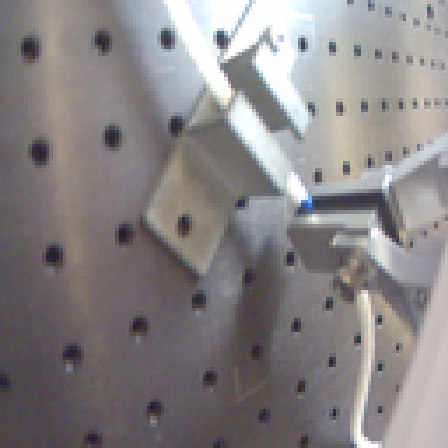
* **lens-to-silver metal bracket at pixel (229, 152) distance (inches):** 5
